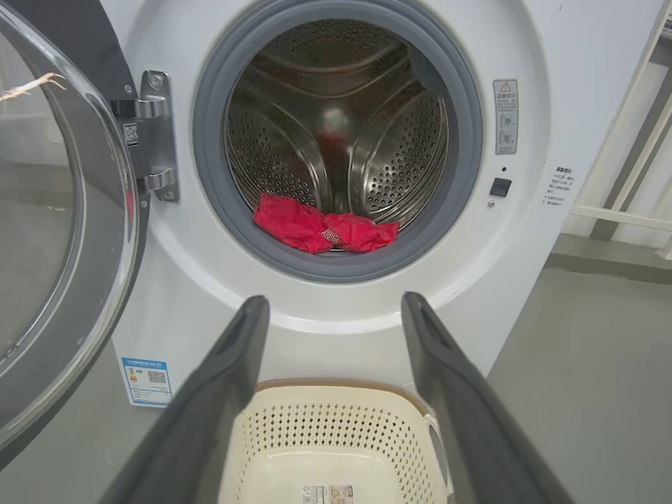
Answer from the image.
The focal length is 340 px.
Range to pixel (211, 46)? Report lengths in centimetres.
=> The depth is 35.0 centimetres.
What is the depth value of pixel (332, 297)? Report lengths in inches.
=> Estimated at 19.2 inches.
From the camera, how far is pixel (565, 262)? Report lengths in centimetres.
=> Looks like 133.2 centimetres.
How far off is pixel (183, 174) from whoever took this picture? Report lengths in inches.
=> 16.1 inches from the camera.
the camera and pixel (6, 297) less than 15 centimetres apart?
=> no
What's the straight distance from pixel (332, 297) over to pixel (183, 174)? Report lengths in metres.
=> Best guess: 0.248 metres.
